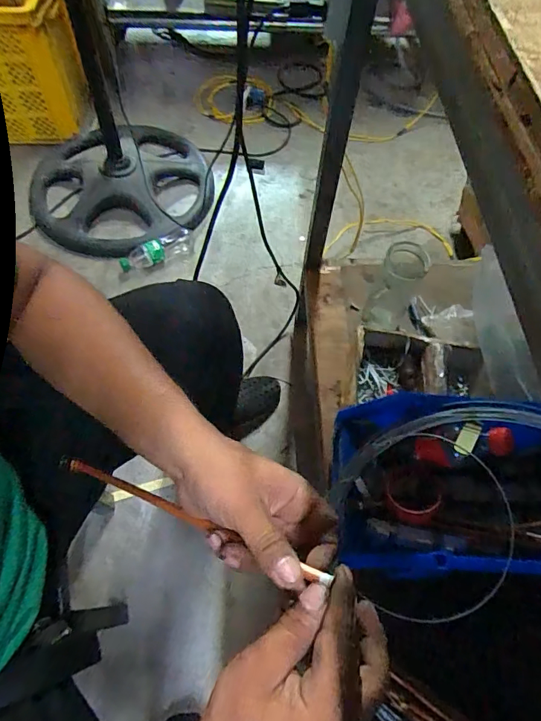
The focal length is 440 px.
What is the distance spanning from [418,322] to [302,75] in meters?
1.14

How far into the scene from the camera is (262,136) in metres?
1.35

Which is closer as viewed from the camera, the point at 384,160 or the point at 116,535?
the point at 116,535

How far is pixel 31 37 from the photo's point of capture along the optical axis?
105.1cm

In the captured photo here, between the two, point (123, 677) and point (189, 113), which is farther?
point (189, 113)

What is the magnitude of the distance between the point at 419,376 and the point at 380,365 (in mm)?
66

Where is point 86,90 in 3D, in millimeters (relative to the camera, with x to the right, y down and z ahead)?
(-500, -733, 1206)

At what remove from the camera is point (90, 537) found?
814 mm

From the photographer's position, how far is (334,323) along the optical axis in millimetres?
795

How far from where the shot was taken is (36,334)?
0.37 m

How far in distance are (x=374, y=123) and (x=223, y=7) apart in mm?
545

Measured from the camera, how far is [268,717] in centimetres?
23.5

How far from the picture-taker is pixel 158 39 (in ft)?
4.67

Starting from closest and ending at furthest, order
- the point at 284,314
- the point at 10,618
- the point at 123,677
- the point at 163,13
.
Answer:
1. the point at 10,618
2. the point at 123,677
3. the point at 284,314
4. the point at 163,13

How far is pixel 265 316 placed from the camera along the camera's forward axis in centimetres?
106.0

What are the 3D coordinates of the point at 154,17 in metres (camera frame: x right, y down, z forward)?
(-0.307, -0.905, 1.170)

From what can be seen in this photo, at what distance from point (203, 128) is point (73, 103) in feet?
1.21

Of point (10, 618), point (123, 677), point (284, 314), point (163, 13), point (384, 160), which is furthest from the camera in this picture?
point (384, 160)

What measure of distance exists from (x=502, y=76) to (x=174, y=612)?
86.6 centimetres

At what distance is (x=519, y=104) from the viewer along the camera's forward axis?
0.465 feet

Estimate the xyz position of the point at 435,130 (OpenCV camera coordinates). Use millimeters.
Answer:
(514, -720, 1387)

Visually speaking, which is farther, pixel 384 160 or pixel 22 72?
pixel 384 160

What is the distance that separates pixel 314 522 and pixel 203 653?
582 millimetres
